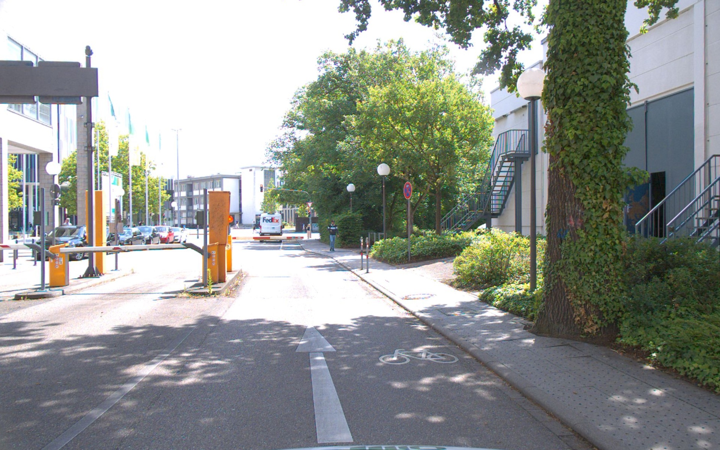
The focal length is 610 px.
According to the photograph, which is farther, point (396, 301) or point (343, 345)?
point (396, 301)

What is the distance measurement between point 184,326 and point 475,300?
17.5 feet

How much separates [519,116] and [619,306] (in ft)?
73.4

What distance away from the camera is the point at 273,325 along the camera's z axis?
348 inches

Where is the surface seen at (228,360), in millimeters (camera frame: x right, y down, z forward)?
(-1499, 1452, 6625)

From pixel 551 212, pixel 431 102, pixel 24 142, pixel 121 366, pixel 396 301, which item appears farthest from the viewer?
pixel 24 142

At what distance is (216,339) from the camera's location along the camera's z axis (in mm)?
7842

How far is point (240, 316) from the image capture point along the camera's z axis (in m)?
9.67

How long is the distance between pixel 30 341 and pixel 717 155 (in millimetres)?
15734

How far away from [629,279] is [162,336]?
602cm

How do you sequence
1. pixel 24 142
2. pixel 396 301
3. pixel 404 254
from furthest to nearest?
pixel 24 142
pixel 404 254
pixel 396 301

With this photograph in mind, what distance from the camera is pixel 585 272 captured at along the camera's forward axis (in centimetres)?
731

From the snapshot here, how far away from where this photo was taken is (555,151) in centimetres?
752

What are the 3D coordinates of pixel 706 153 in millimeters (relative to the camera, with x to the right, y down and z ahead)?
(8909, -1680, 15831)

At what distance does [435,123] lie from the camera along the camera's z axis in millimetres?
23290

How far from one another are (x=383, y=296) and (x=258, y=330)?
497 cm

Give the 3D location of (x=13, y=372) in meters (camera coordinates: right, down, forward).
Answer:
(-3.52, 1.44, 6.04)

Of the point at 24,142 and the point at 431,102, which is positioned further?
the point at 24,142

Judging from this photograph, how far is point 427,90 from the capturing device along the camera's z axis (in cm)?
2397

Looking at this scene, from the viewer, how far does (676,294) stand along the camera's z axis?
7.21 m

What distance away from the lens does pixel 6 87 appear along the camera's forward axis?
50.9ft

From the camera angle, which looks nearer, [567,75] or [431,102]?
[567,75]

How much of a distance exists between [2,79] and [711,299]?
16.4m
